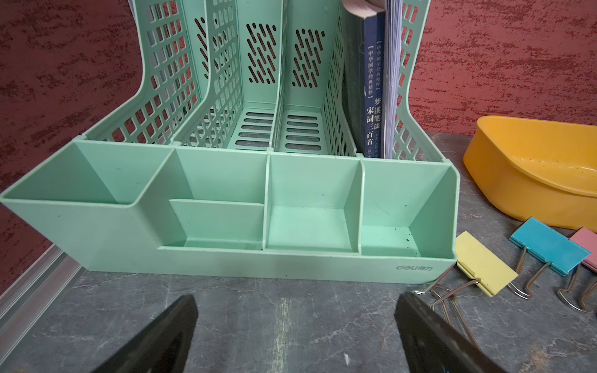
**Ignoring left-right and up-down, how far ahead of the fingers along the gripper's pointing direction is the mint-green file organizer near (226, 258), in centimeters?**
6.6

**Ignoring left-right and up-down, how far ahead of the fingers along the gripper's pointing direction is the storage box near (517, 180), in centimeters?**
15.8

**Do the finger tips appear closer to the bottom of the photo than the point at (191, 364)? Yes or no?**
no

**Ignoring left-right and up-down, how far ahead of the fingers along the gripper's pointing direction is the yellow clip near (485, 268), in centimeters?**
7.9

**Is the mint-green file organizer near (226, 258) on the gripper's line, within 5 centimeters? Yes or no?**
no

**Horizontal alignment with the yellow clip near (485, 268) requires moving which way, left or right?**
right

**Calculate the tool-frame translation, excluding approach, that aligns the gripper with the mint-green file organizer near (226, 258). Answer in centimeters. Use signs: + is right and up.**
[-5.7, -4.1]

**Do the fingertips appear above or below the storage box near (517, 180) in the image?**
below

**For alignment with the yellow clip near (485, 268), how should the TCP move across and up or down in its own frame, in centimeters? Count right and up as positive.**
[+17.7, -6.6]

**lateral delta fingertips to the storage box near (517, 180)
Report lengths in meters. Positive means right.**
+0.259

